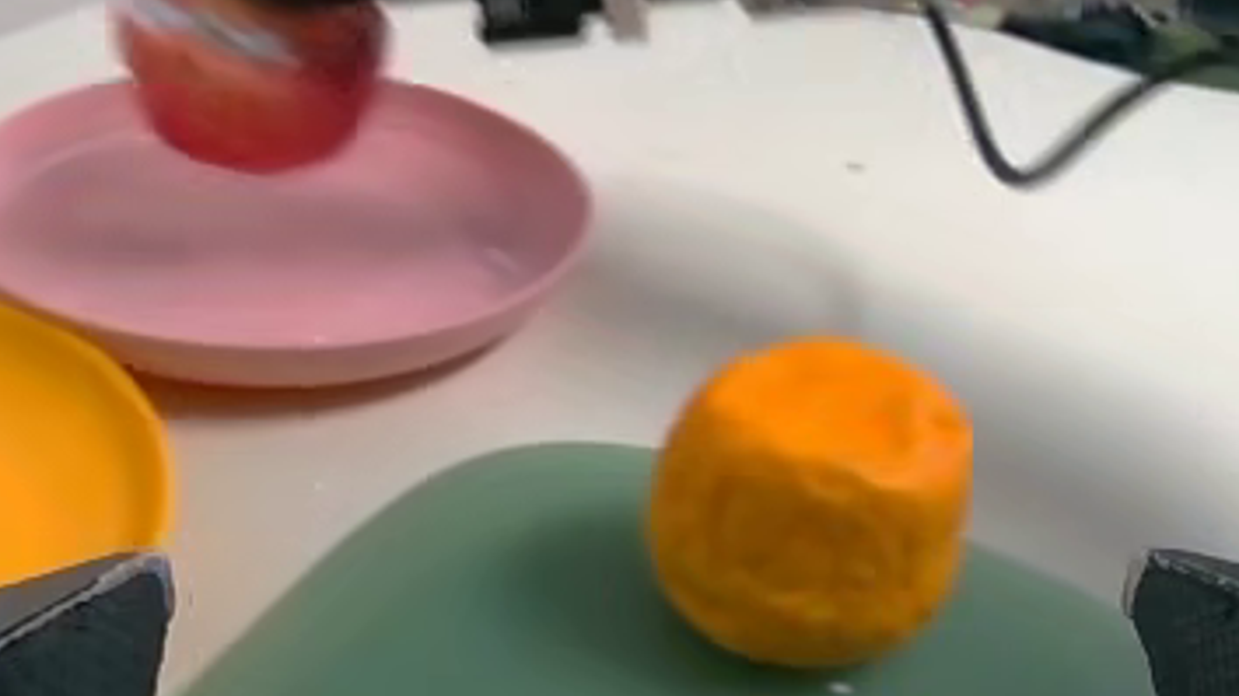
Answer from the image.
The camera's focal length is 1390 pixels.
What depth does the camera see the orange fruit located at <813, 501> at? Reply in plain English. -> 25.8 cm, roughly.
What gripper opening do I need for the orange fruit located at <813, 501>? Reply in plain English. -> It's about 6.2 cm across.
